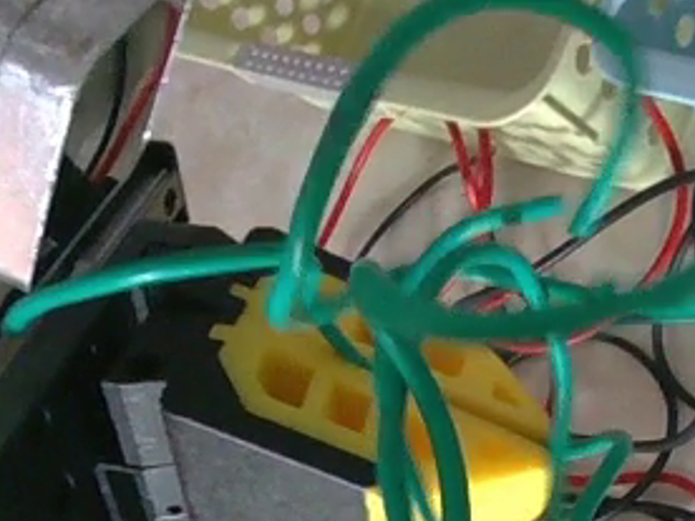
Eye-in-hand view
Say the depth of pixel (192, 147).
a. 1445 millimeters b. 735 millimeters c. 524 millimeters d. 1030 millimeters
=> c.
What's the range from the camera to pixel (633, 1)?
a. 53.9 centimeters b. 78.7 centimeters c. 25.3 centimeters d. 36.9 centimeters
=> c.
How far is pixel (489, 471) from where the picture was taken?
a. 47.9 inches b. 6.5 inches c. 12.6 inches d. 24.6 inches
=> b.
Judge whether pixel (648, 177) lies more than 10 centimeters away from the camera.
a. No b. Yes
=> b.
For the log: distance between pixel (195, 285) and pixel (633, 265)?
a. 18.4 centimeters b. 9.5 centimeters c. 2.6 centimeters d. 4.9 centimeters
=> a.
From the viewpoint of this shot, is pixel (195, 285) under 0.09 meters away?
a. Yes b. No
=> b.
